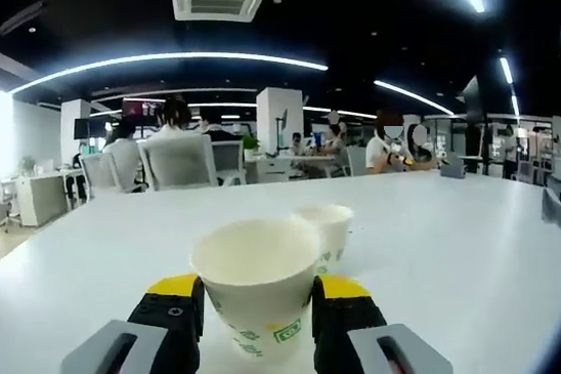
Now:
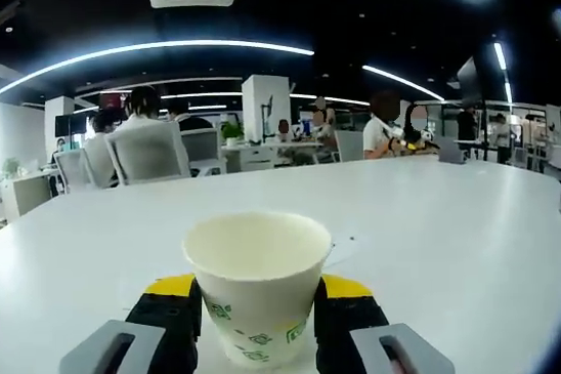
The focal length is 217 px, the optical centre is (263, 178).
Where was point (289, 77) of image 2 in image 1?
[302, 90]
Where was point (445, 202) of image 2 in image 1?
[437, 209]
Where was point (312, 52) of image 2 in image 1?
[326, 67]
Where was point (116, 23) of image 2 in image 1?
[137, 31]
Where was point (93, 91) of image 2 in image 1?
[110, 96]
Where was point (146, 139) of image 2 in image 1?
[180, 150]
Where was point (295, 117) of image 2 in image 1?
[307, 130]
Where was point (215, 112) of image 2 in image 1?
[228, 122]
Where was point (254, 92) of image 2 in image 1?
[269, 105]
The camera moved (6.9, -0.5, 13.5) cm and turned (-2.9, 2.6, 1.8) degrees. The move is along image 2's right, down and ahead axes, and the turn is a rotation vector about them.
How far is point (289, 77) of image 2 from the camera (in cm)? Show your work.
In image 1: (302, 90)
Lens distortion: too large to triangulate
Depth by eye: about 527.5 cm
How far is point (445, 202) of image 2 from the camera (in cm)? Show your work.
In image 1: (437, 209)
Lens distortion: too large to triangulate
Depth by eye: about 33.5 cm
